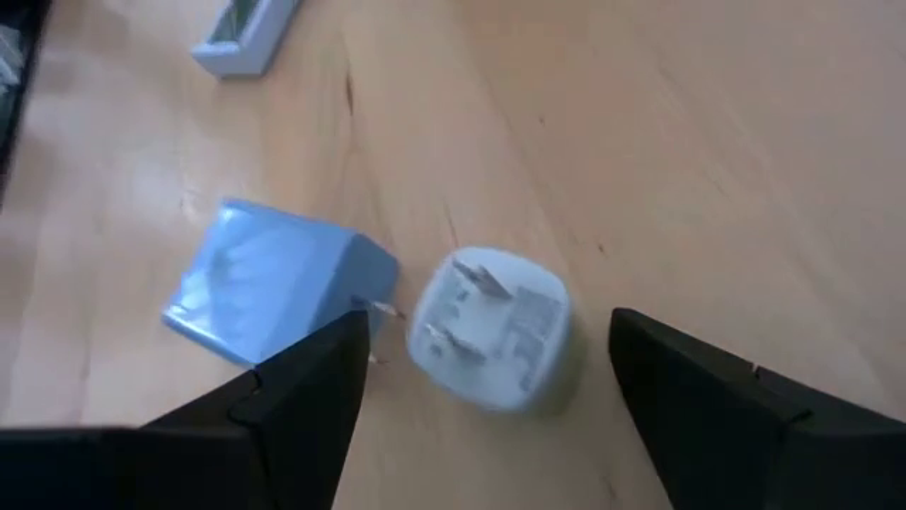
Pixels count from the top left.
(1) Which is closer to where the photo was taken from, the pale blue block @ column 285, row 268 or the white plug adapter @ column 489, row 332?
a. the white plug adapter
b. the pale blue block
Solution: a
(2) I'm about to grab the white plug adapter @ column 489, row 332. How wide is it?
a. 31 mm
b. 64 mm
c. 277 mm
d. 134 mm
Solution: a
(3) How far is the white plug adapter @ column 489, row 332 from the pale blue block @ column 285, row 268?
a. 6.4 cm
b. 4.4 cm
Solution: a
